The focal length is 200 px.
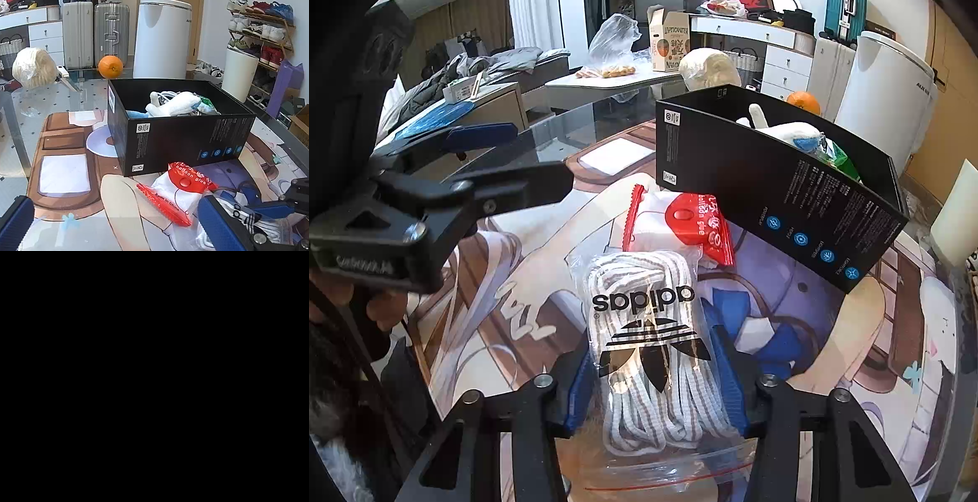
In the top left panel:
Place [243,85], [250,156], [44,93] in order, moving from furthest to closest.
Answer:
[243,85]
[44,93]
[250,156]

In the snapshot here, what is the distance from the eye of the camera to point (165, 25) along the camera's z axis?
1.347ft

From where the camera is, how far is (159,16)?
0.40m

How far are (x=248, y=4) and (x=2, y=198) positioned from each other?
2.13m

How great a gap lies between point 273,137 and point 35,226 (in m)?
0.42

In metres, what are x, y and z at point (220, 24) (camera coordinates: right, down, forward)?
(0.883, -1.269, 2.154)

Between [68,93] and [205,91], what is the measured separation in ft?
0.92

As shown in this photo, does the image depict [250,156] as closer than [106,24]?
Yes

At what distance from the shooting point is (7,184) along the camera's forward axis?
168mm

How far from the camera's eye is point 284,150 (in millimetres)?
320

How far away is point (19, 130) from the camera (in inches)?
10.18

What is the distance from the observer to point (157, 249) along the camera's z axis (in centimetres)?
14.3

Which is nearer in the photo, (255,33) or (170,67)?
(170,67)

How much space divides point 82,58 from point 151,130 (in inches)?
73.82

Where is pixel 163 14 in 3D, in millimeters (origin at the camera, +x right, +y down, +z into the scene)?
(31, -252, 398)

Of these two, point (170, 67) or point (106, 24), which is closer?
point (170, 67)

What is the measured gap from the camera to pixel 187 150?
22.2cm

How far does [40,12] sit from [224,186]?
197.3 centimetres

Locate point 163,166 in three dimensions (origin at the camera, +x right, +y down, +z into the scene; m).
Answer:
(0.011, 0.047, 0.223)

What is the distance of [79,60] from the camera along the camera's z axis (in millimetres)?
1792

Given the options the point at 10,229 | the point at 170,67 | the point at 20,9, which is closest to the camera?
the point at 10,229

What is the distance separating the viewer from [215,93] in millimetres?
308

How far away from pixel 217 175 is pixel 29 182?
22.7 centimetres
